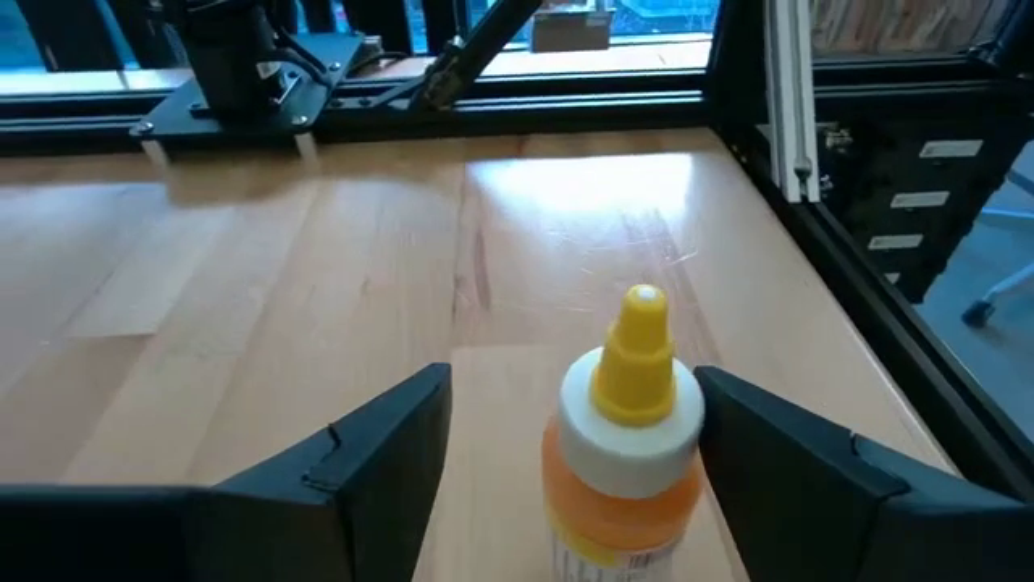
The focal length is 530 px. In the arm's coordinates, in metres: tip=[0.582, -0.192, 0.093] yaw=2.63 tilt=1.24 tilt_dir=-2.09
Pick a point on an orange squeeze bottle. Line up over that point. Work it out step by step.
Orange squeeze bottle: pixel (629, 437)
Where the gripper would land: (570, 387)
Error right in the picture ≈ 0.009 m
Error up in the picture ≈ -0.018 m
Picture right, in the arm's axes = (cos(yaw), sin(yaw)) = (cos(2.63), sin(2.63)) = (-0.872, 0.490)
Picture up, in the arm's axes = (-sin(yaw), cos(yaw)) = (-0.490, -0.872)
Move = error right × picture right + error up × picture up = 0.009 × (-0.872, 0.490) + (-0.018) × (-0.490, -0.872) = (0.001, 0.020) m
Target = tip + move = (0.582, -0.192) + (0.001, 0.020) = (0.583, -0.172) m
Length of the move = √(0.001² + 0.020²) = 0.02002 m
Lined up before the move (within 0.02 m)? 0.02002 ≥ 0.02, so no
